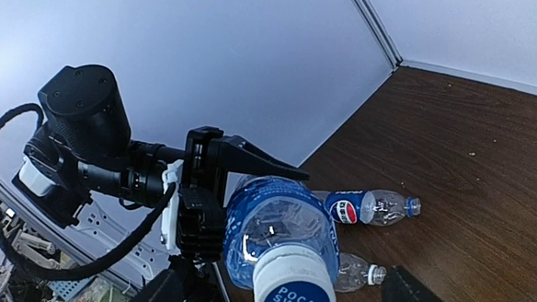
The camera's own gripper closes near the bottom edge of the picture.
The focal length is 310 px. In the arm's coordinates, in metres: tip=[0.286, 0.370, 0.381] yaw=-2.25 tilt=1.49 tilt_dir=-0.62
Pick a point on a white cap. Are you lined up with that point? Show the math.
White cap: at (294, 292)
Where the gripper would land if lowered vertically: (297, 297)
Error right in the picture: about 0.000 m
Error up in the picture: about 0.002 m
Picture right, in the arm's axes = (cos(yaw), sin(yaw)) = (cos(-2.25), sin(-2.25)) = (-0.628, -0.778)
Picture up, in the arm's axes = (-sin(yaw), cos(yaw)) = (0.778, -0.628)
Move = error right * picture right + error up * picture up = 0.000 * (-0.628, -0.778) + 0.002 * (0.778, -0.628) = (0.002, -0.001) m
New position = tip + move = (0.286, 0.370) + (0.002, -0.001) = (0.288, 0.369) m
Length of the move = sqrt(0.002^2 + (-0.001)^2) = 0.002 m
Lined up (within 0.02 m)? 0.002 < 0.02, so yes
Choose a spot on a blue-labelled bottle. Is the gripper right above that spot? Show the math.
Blue-labelled bottle: at (284, 265)
Where the gripper would land if lowered vertically: (297, 297)
Error right in the picture: about -0.002 m
Error up in the picture: about 0.012 m
Picture right, in the arm's axes = (cos(yaw), sin(yaw)) = (cos(-2.25), sin(-2.25)) = (-0.628, -0.778)
Picture up, in the arm's axes = (-sin(yaw), cos(yaw)) = (0.778, -0.628)
Move = error right * picture right + error up * picture up = -0.002 * (-0.628, -0.778) + 0.012 * (0.778, -0.628) = (0.011, -0.006) m
New position = tip + move = (0.286, 0.370) + (0.011, -0.006) = (0.297, 0.364) m
Length of the move = sqrt(0.011^2 + (-0.006)^2) = 0.013 m
Lined up (within 0.02 m)? 0.013 < 0.02, so yes
